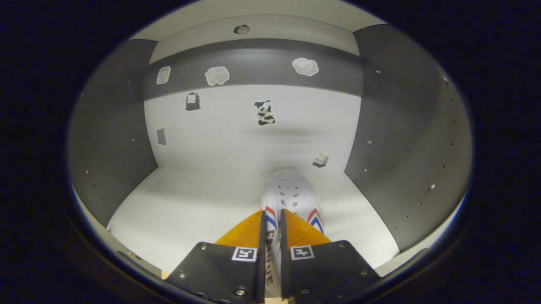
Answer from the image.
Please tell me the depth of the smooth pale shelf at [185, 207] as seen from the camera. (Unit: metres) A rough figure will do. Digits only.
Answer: 0.17
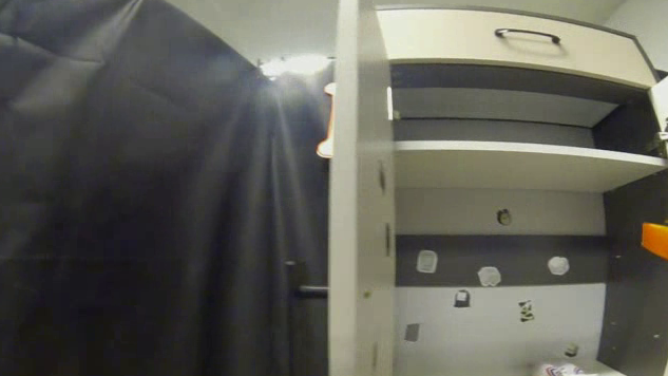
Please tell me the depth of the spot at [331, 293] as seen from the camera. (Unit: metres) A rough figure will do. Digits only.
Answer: 0.17
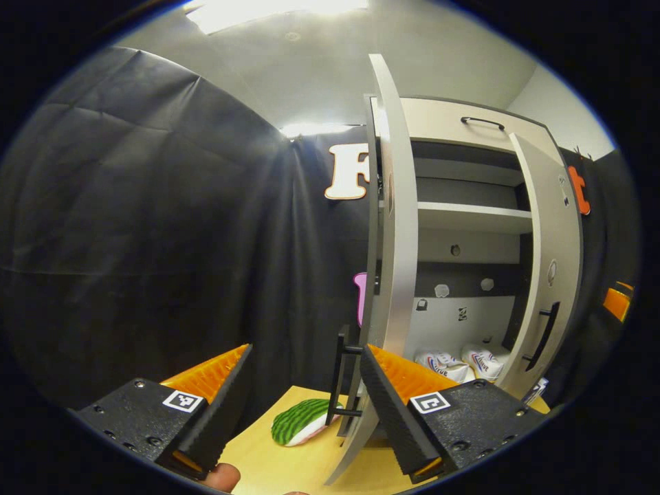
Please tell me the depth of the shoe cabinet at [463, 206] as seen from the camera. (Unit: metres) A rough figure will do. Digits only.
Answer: 0.36
